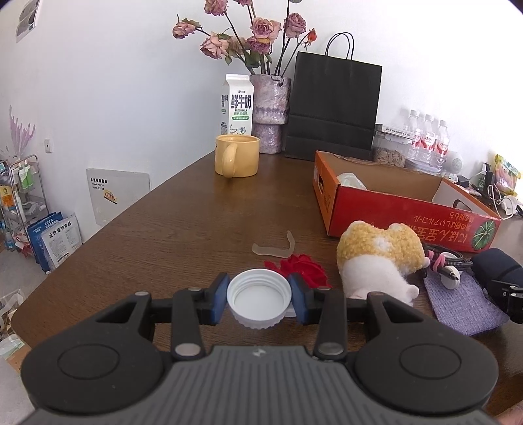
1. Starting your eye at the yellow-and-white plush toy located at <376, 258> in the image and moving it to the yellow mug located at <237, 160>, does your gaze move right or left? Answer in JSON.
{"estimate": "left"}
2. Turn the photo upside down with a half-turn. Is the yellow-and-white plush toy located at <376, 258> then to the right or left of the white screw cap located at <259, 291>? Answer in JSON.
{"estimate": "left"}
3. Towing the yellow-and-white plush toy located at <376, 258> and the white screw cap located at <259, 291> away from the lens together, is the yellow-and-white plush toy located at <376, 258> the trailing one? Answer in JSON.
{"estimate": "no"}
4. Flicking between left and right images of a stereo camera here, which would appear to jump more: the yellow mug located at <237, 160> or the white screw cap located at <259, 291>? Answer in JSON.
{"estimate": "the white screw cap"}
